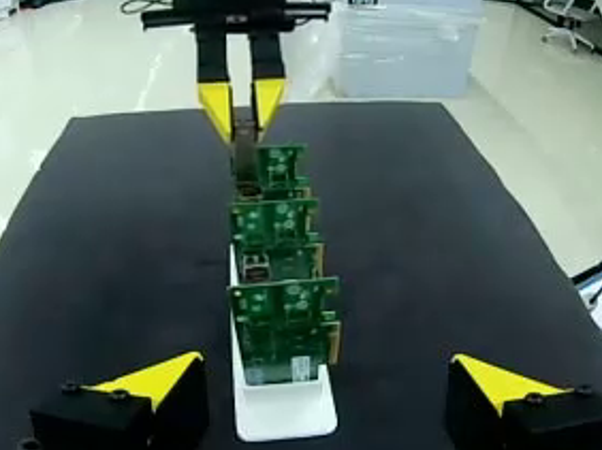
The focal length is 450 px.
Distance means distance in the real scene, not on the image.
Length of the straight line joining the spot at (370, 205) and the spot at (564, 259)? Answer: 1.50 m
Estimate how far from the lens the spot at (389, 62) is. Answer: 2.43 m
Quick check: how far is the spot at (389, 62) from the spot at (532, 103)? Answer: 1.21 m
Now find how far the spot at (220, 408) is from the spot at (359, 77). Answer: 2.37 m
Camera distance of the spot at (564, 259)? Answer: 1.65 m
Does the camera see the spot at (359, 77) from a shorter distance than the spot at (432, 446)? Answer: nope
